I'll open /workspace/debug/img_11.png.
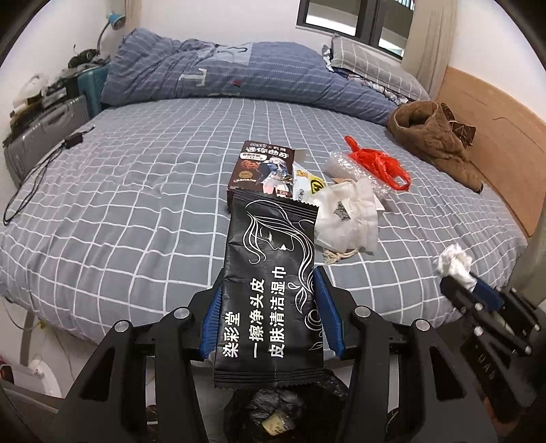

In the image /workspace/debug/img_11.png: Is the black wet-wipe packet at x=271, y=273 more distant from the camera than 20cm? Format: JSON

{"answer": false}

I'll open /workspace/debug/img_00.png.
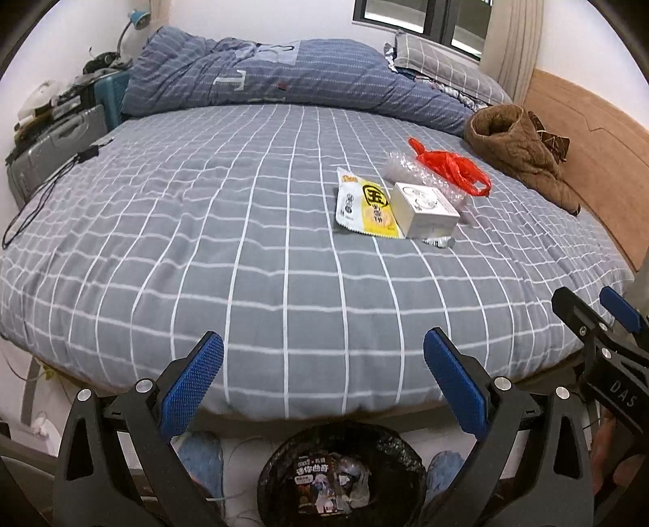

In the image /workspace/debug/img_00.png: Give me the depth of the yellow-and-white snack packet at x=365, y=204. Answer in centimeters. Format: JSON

{"answer_cm": 31.5}

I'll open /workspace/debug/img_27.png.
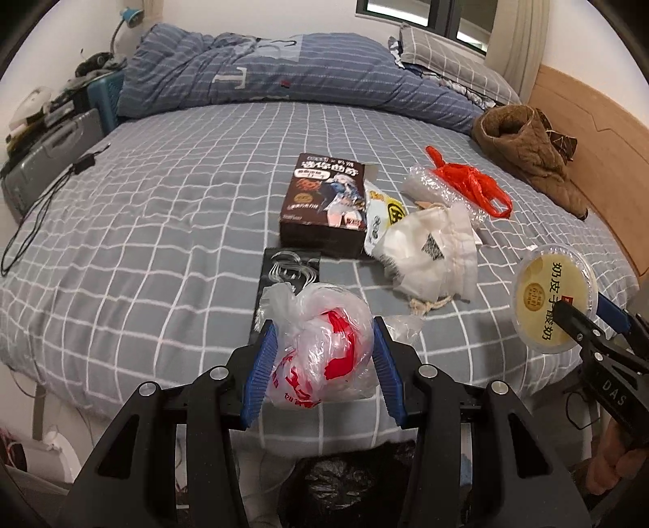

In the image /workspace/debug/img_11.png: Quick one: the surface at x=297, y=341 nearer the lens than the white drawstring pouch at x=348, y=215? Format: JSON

{"answer": true}

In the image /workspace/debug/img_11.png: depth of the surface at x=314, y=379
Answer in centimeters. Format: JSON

{"answer_cm": 8.2}

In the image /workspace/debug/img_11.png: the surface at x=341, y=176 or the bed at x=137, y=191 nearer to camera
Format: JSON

{"answer": "bed at x=137, y=191"}

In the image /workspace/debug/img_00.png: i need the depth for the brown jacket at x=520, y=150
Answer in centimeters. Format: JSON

{"answer_cm": 52.2}

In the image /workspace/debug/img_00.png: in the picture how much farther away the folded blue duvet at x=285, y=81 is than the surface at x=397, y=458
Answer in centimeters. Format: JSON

{"answer_cm": 39.4}

